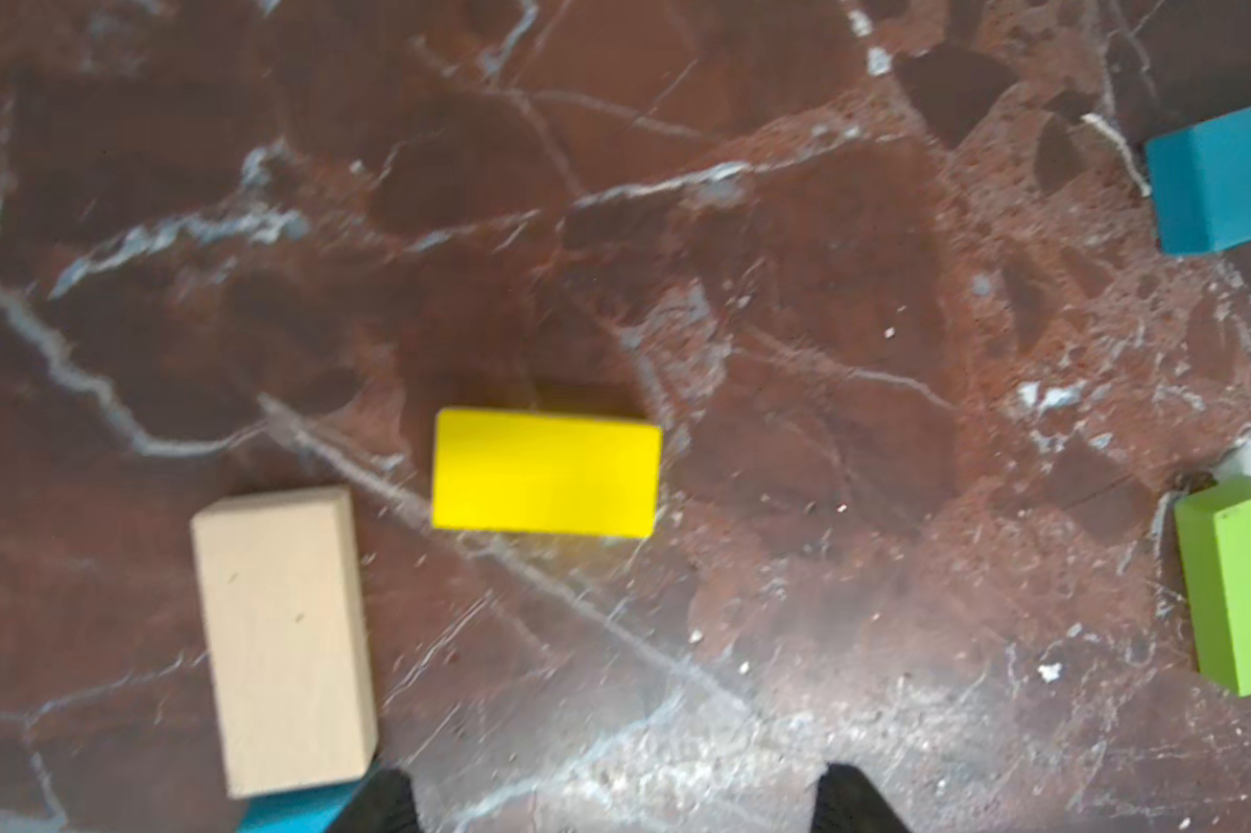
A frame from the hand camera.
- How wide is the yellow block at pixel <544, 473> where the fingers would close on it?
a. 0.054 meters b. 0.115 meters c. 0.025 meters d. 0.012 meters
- c. 0.025 meters
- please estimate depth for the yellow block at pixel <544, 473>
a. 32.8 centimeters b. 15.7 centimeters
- b. 15.7 centimeters
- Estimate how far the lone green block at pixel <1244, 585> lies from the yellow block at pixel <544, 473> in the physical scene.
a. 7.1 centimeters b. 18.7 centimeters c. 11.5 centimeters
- b. 18.7 centimeters
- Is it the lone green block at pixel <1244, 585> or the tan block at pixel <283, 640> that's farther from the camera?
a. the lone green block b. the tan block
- a. the lone green block
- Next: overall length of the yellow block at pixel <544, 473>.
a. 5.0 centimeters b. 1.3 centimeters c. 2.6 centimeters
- a. 5.0 centimeters
